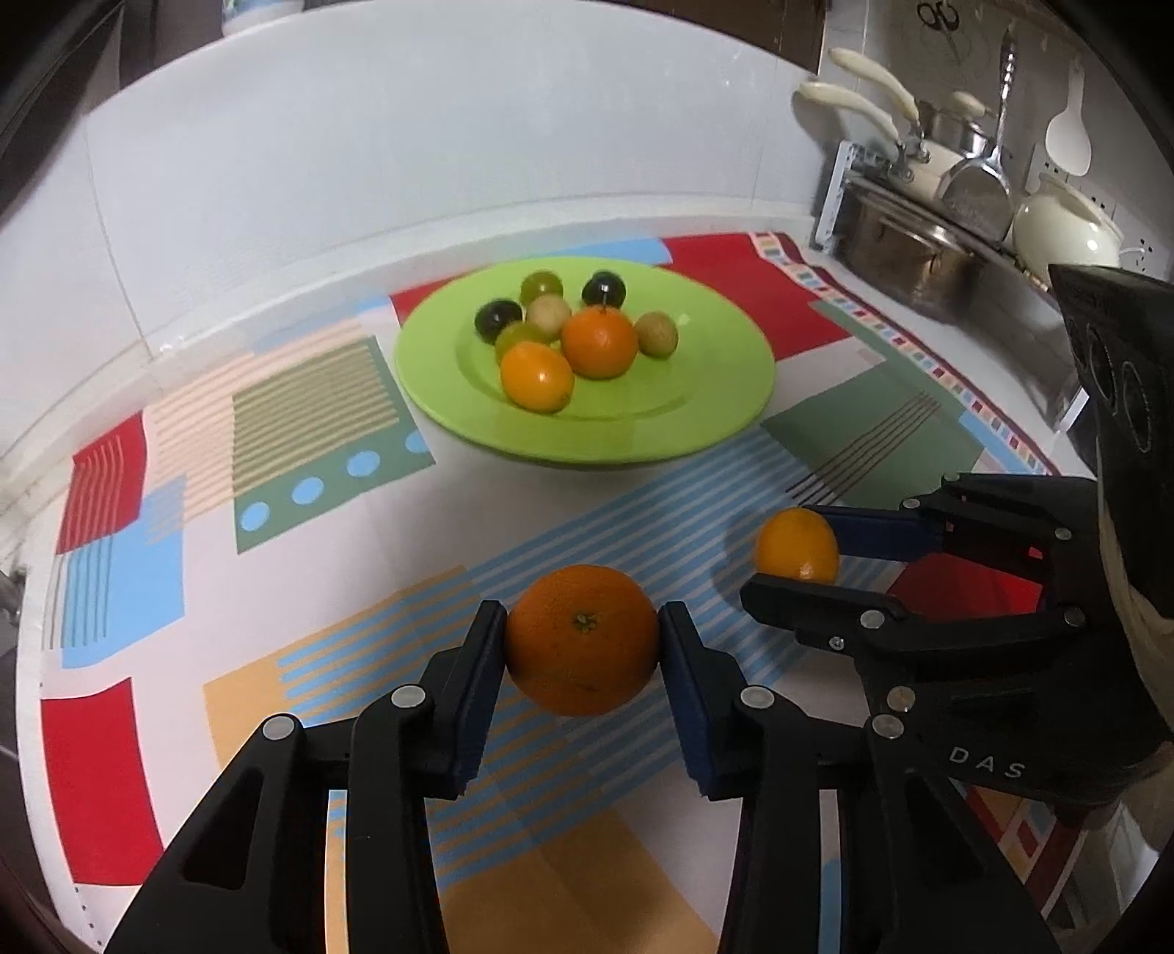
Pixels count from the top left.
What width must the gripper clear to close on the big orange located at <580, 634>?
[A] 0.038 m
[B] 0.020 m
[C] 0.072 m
[A] 0.038 m
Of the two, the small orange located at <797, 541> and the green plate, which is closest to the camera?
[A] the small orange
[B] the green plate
[A] the small orange
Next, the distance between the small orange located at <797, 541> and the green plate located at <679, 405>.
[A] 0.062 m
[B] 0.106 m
[B] 0.106 m
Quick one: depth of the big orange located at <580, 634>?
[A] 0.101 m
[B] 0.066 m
[A] 0.101 m
